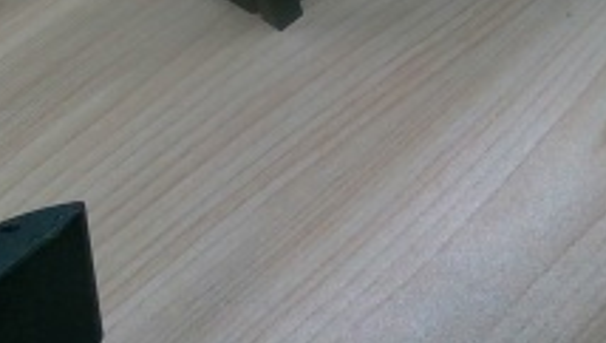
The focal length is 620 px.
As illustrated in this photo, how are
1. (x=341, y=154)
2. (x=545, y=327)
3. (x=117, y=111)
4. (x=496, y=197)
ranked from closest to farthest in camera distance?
(x=545, y=327), (x=496, y=197), (x=341, y=154), (x=117, y=111)

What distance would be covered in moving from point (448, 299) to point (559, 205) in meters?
0.04

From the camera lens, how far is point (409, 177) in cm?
16.6

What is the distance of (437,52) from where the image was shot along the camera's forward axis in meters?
0.20

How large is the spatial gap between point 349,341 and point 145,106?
0.12 metres

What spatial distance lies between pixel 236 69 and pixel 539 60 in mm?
100

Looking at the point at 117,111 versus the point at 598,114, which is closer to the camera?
the point at 598,114

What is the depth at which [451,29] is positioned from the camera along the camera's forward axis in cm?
20.1

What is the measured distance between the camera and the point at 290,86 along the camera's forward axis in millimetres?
204

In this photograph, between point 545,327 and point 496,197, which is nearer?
point 545,327

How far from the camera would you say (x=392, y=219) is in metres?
0.16

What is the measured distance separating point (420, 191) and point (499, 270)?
31 millimetres

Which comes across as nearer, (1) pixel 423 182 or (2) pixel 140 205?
(1) pixel 423 182

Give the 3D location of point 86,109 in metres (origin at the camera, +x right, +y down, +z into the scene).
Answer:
(-0.077, -0.022, 0.225)

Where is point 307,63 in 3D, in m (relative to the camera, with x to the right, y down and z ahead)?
(0.002, -0.036, 0.209)

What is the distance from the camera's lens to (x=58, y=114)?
22.6cm

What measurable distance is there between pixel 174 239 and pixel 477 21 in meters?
0.12

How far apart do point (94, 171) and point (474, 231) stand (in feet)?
0.40

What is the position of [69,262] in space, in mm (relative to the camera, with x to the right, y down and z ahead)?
(-33, 13, 88)

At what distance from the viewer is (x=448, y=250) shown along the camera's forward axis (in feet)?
0.49

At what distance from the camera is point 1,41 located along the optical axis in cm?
27.2

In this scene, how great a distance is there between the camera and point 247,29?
23.1cm

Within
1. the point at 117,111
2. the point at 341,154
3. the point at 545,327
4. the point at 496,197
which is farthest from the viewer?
the point at 117,111
